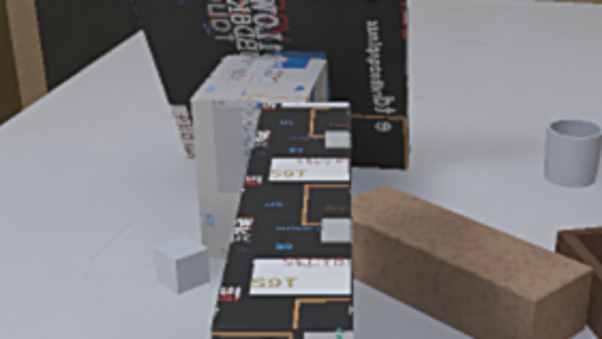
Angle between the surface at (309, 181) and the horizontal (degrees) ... 0 degrees
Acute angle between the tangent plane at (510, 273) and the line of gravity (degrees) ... 89 degrees
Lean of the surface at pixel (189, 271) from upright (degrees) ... 0 degrees
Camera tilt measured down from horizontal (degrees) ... 22 degrees
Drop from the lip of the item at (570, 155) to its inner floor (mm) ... 23 mm
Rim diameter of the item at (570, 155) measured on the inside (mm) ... 29 mm
